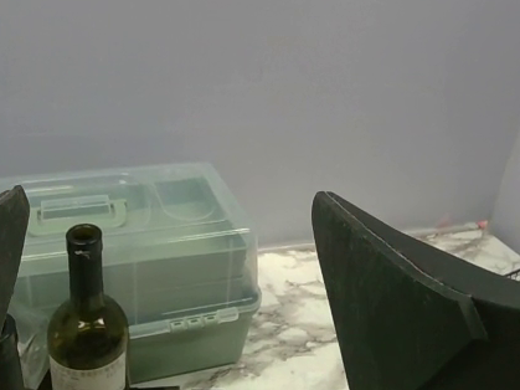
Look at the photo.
> Want the plastic box at [180, 241] closer to the image centre? Push it from which side, left or right?
Left.
> From the camera's view, which way should the gripper move to get away from the wine bottle at [89, 331]: right or left?
Right.
